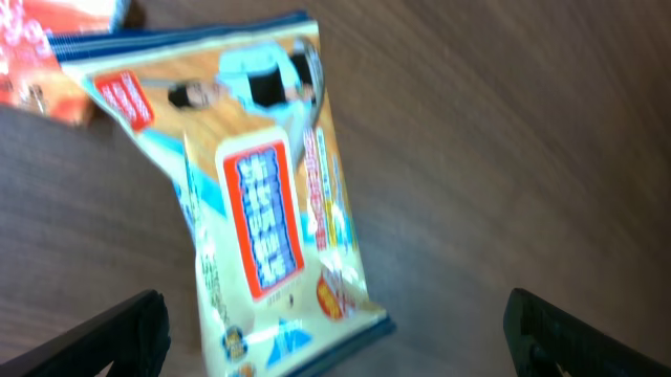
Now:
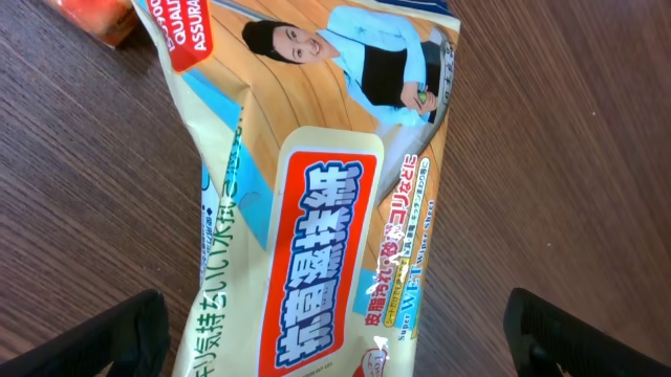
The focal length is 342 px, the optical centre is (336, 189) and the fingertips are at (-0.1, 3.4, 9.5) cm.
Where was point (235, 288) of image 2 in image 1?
[217, 246]
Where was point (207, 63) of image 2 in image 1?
[153, 124]
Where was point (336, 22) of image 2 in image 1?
[224, 65]
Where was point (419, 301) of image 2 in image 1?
[351, 224]
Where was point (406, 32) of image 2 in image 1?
[274, 52]
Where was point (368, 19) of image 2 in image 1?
[246, 53]
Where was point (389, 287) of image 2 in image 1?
[324, 220]
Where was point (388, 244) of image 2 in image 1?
[313, 192]
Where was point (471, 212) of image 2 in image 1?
[373, 152]
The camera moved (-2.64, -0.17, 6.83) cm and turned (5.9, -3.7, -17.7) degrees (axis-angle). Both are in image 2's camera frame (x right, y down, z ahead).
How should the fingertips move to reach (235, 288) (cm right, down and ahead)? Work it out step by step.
In image 1: (217, 246)
Lens distortion: small
With the camera's turn undone = (217, 246) rotated by (-5.9, 3.7, 17.7) degrees = (222, 245)
Parallax in y = 245 − 288 = -43 px
Pixels from centre = 245 − 189 = 56 px
Depth = (focal length × move down − pixels from centre × move ahead) / parallax = (342 × (-0.17) − 56 × 6.83) / (-43) = (-58.14 − 382.48) / (-43) = -440.62 / (-43) = 10.2 cm
Right of the camera = (x − centre x) × depth / focal length = (235 − 336) × 10.2 / 342 = -3.0 cm
Down from the camera = (y − centre y) × depth / focal length = (288 − 189) × 10.2 / 342 = 3.0 cm
From the fingertips = (right, down, depth) − fingertips = (-3.0, 3.0, 10.2) − (-0.1, 3.4, 9.5) = (-2.9, -0.4, 0.7) cm
Between the fingers? maybe
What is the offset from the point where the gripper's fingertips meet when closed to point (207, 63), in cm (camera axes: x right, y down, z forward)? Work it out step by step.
In image 1: (153, 124)
Lens distortion: small
With the camera's turn undone = (153, 124) rotated by (-5.9, 3.7, 17.7) degrees = (205, 114)
Parallax in y = 114 − 63 = 51 px
Pixels from centre = 114 − 189 = -75 px
Depth = (focal length × move down − pixels from centre × move ahead) / parallax = (342 × (-0.17) − (-75) × 6.83) / 51 = (-58.14 − (-512.25)) / 51 = 454.11 / 51 = 8.9 cm
Right of the camera = (x − centre x) × depth / focal length = (207 − 336) × 8.9 / 342 = -3.4 cm
Down from the camera = (y − centre y) × depth / focal length = (63 − 189) × 8.9 / 342 = -3.3 cm
From the fingertips = (right, down, depth) − fingertips = (-3.4, -3.3, 8.9) − (-0.1, 3.4, 9.5) = (-3.3, -6.7, -0.6) cm
Between the fingers? no
